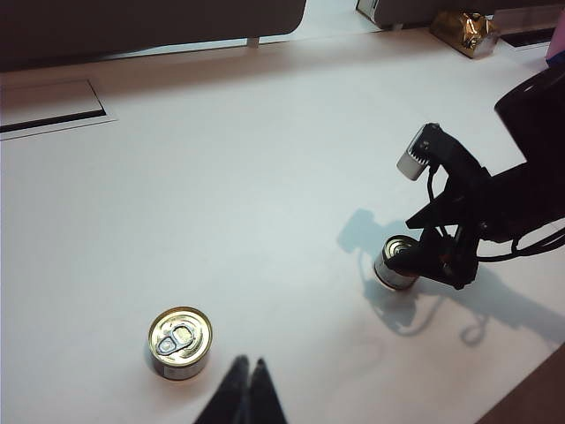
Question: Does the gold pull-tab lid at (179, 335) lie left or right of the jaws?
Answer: left

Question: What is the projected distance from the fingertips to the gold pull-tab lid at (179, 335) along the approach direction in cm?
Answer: 17.0

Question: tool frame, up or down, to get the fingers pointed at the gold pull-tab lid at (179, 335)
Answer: down

